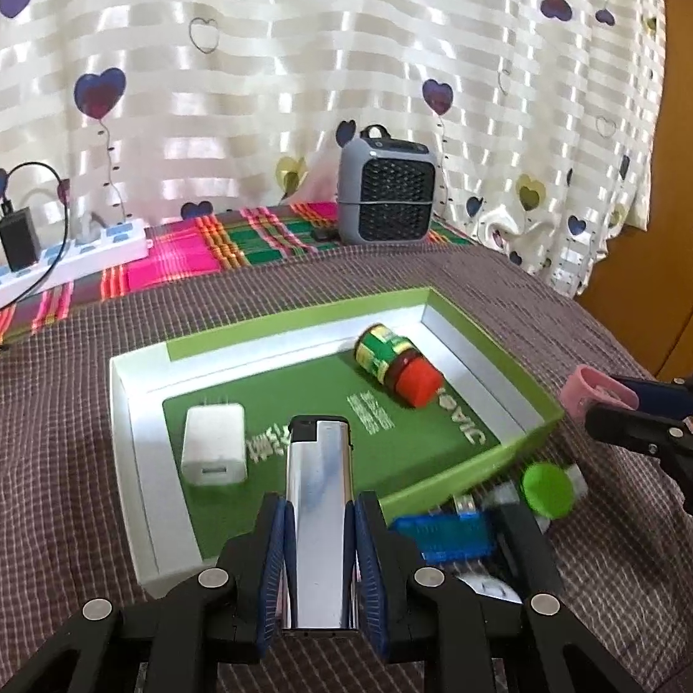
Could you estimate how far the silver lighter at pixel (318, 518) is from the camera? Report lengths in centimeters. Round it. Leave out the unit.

12

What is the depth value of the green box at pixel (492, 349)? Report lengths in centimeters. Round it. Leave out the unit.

24

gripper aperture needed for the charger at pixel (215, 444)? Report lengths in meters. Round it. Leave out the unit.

0.03

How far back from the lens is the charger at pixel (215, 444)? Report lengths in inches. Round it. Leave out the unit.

7

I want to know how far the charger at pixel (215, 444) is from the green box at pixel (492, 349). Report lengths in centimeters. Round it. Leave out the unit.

19

